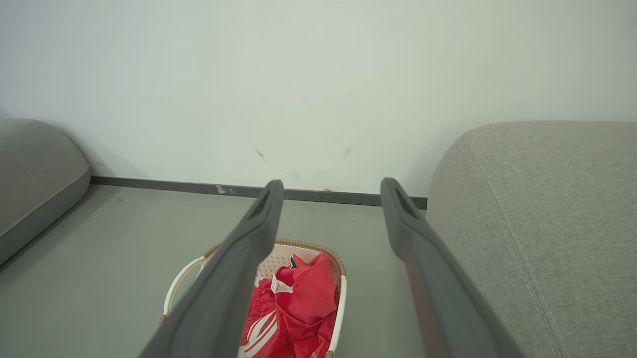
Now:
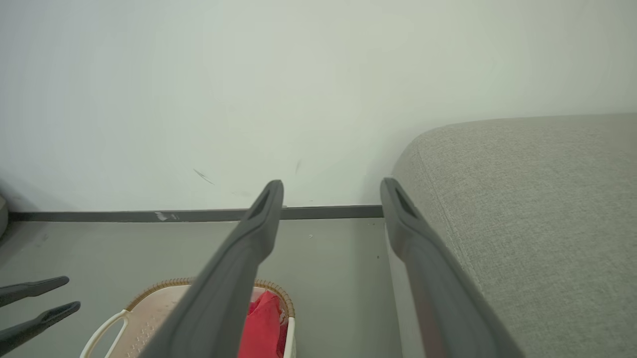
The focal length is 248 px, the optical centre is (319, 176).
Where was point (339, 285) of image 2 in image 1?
[379, 263]
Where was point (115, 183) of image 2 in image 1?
[185, 157]
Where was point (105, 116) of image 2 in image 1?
[187, 97]
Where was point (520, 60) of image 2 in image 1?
[576, 65]
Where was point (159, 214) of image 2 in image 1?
[219, 187]
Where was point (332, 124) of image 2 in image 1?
[386, 115]
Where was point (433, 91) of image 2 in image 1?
[487, 89]
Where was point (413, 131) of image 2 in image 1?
[464, 127]
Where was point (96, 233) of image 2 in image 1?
[164, 200]
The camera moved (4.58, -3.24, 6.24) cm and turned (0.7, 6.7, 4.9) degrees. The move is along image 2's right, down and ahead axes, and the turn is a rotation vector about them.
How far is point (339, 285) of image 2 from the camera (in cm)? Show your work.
In image 1: (379, 263)
Lens distortion: small
Without the rotation = (379, 263) rotated by (-0.7, -6.7, -4.9) degrees = (356, 260)
Disparity in y = 260 - 285 = -25 px
Pixels from centre = 260 - 176 = 84 px
Depth = (focal length · move down - pixels from centre · move ahead) / disparity = (248 · (-3.24) - 84 · 6.24) / (-25) = (-803.52 - 524.16) / (-25) = -1327.68 / (-25) = 53.1 cm
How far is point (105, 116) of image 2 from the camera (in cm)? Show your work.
In image 1: (187, 97)
Lens distortion: too large to triangulate
Depth ≈ 54.1 cm
